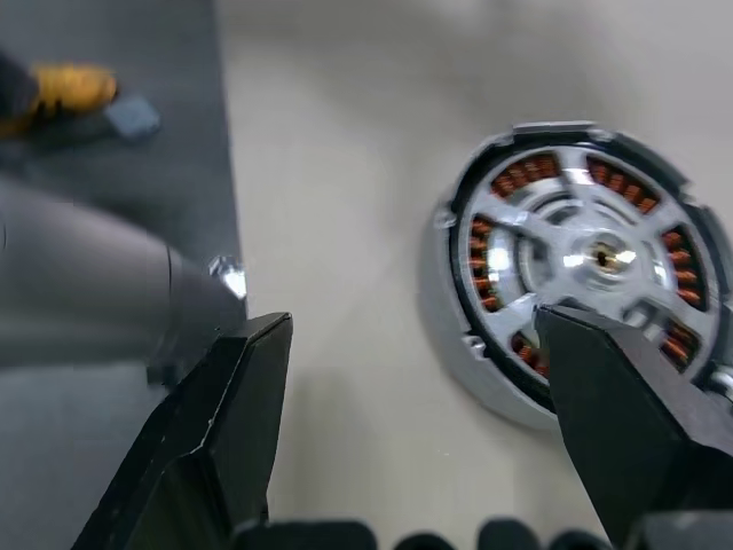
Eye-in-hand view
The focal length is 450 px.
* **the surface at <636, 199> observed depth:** 14 cm.
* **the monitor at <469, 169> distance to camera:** Monitor not visible.
